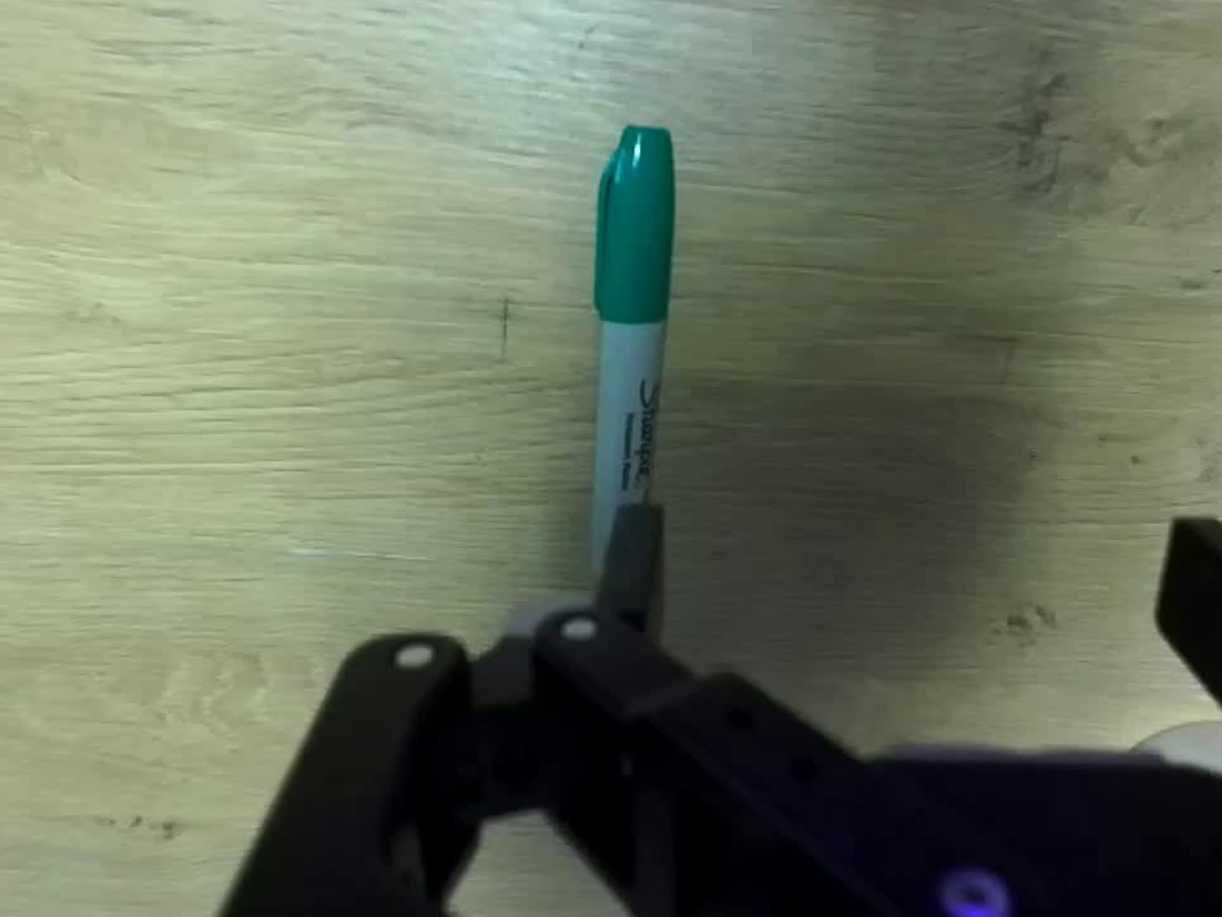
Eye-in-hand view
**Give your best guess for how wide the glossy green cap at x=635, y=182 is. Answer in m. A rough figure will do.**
0.02 m

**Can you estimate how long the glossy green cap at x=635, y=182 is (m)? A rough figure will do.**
0.05 m

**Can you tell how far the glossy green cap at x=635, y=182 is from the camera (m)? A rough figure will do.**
0.24 m

